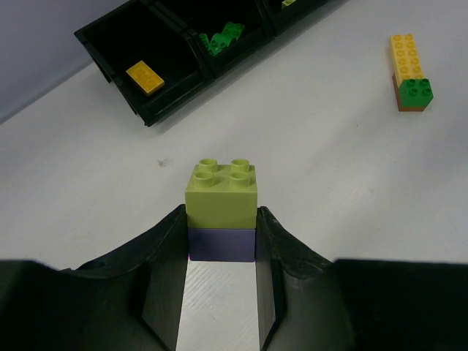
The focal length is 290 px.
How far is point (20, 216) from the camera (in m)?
0.388
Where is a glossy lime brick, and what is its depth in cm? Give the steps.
Location: (221, 190)
Edge pixels: (185, 193), (257, 193)
Size in the image = 257 − 185 = 72 px
Physical size ≈ 3.0 cm
Depth = focal length × physical size ÷ size in the image = 290 × 3.0 ÷ 72 = 12.1 cm
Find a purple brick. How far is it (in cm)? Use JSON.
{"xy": [227, 245], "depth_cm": 13.3}
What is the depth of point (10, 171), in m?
0.422
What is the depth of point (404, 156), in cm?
36.0
